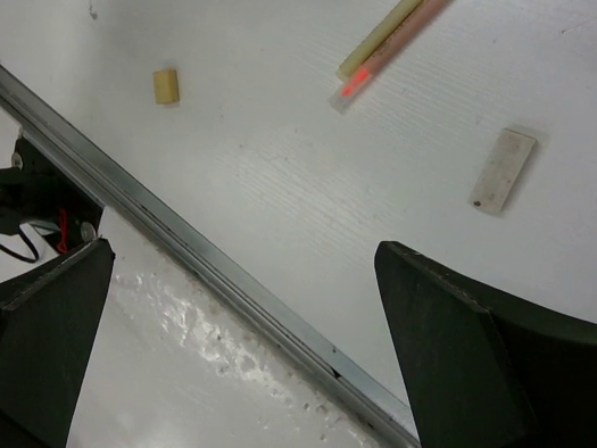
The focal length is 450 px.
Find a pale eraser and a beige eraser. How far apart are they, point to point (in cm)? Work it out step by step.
Pale eraser: at (504, 171), depth ≈ 28.8 cm
Beige eraser: at (167, 86), depth ≈ 44.3 cm
Difference in the image plane ≈ 25.8 cm
Depth difference = 44.3 − 28.8 = 15.5 cm
Total distance = √(difference in the image plane² + depth difference²) = √(25.8² + 15.5²) = 30.1 cm
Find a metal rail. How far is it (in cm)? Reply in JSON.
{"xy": [222, 262], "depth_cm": 46.2}
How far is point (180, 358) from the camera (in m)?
0.510
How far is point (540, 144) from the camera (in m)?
0.280
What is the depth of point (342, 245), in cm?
37.0
